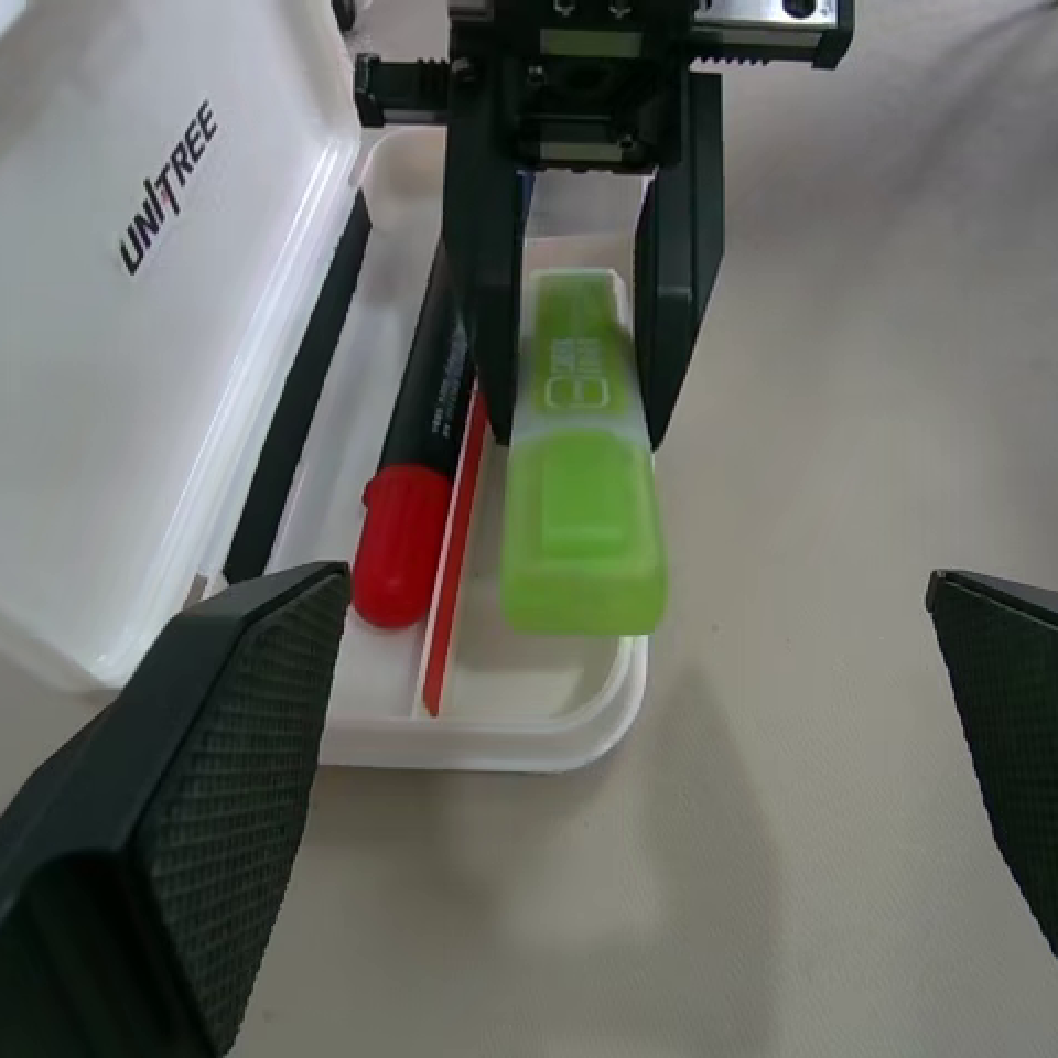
(1) I'd like to know the width of the green highlighter located at (580, 541).
Solution: 1 in.
(2) From this vantage point, how far off is the red marker located at (411, 490)?
Solution: 6 in.
